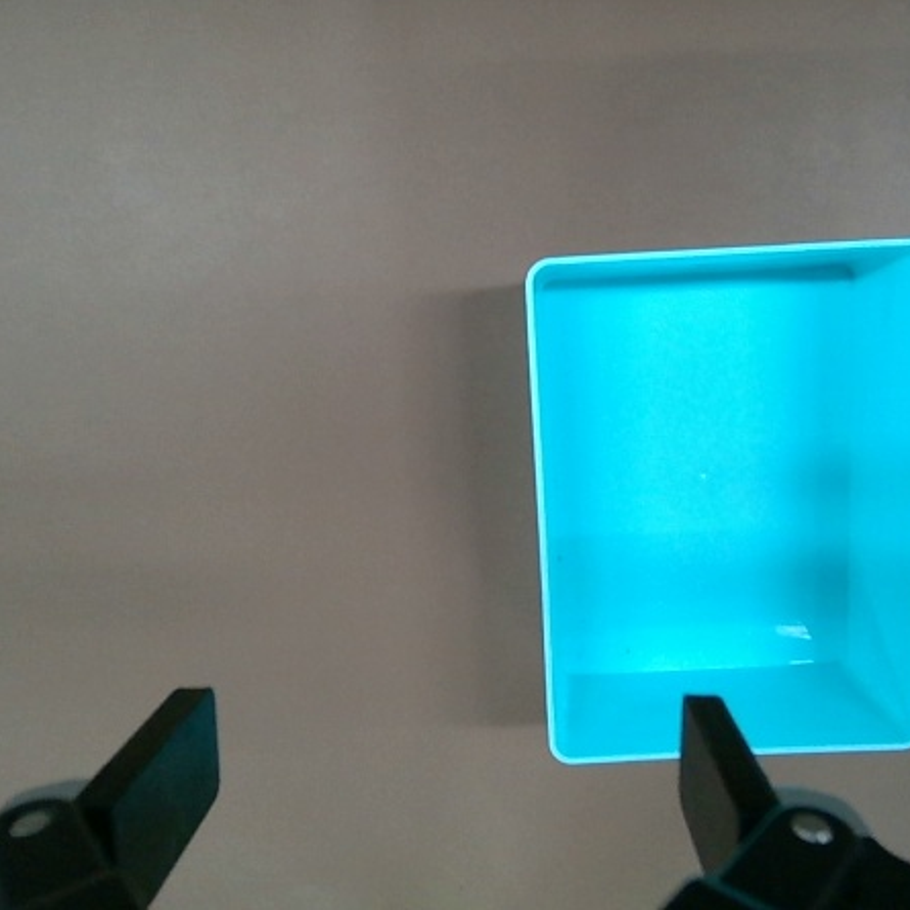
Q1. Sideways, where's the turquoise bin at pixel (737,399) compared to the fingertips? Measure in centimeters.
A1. right 18 centimeters

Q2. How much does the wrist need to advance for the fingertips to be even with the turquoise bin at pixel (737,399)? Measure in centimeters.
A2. 41 centimeters

